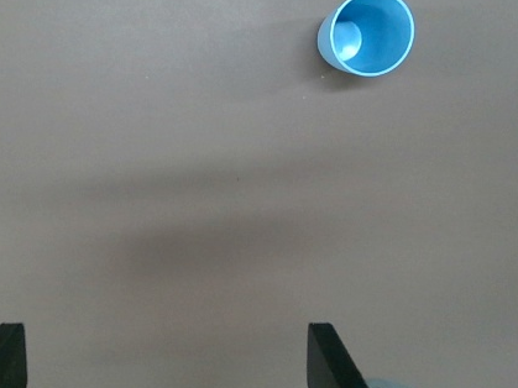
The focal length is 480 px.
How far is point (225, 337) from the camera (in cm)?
61.1
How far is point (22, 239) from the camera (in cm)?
58.9
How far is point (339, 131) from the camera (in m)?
0.56
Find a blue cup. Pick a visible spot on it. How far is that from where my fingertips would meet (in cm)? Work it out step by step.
Where the fingertips would meet: pixel (167, 333), depth ~ 16.4 cm
Blue cup: pixel (365, 38), depth ~ 53.6 cm
Forward = object depth - fingertip depth = 53.6 - 16.4 = 37.2 cm
Right of the fingertips ~ 19.8 cm
Down from the fingertips ~ -19.0 cm
Total distance = sqrt(forward**2 + right**2 + down**2) = sqrt(37.2**2 + 19.8**2 + (-19.0)**2) = 46.2 cm
